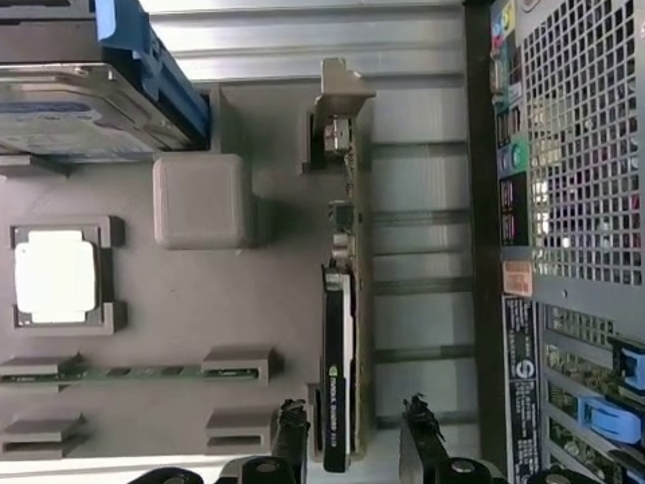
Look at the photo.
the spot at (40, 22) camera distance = 15.3 cm
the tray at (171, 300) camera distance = 30.1 cm
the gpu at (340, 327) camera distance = 22.6 cm
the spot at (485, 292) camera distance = 29.3 cm
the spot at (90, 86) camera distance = 16.8 cm
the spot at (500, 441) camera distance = 29.3 cm
